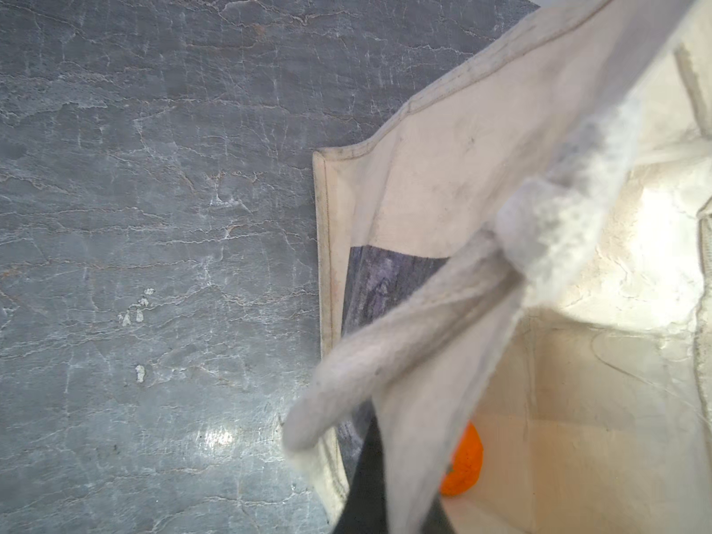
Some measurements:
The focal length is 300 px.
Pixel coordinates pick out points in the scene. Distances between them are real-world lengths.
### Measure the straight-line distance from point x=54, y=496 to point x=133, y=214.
22.9 cm

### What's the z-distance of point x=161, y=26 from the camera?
29.0 cm

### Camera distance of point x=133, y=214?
28.8 cm

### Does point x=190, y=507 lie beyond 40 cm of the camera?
no

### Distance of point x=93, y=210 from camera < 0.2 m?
no

